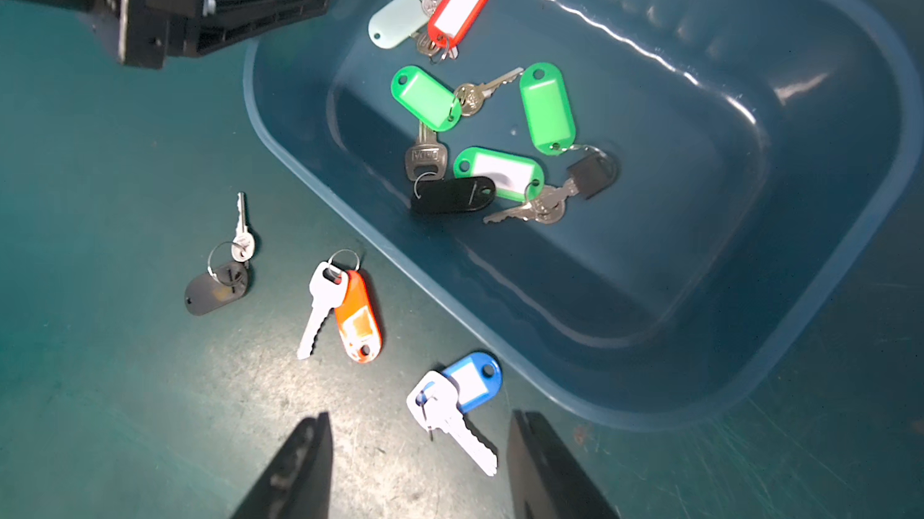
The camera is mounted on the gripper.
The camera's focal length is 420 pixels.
Imagine wiping the image blank with a sideways stroke beginning at the right border. Does the black-tag key located at [217, 292] vanish ahead of the centre point?
no
Taking the top-left corner as the origin, which would have the maximum y pixel coordinate, the whitish tag located at [396, 23] or the red-tag key located at [356, 316]?
the red-tag key
If I put my fingers on the left side of the black tag located at [455, 194], from the camera's view, are they between the black tag located at [455, 194] and the black-tag key located at [217, 292]?
yes
